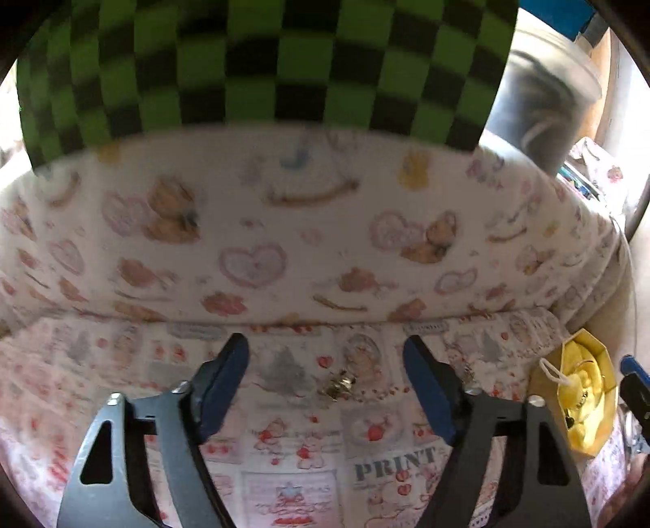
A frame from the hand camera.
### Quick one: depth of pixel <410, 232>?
119 millimeters

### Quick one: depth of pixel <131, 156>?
69 millimeters

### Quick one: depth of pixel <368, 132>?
62 millimeters

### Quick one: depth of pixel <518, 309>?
210 millimeters

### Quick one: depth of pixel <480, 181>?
98 millimeters

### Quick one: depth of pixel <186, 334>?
151 millimeters

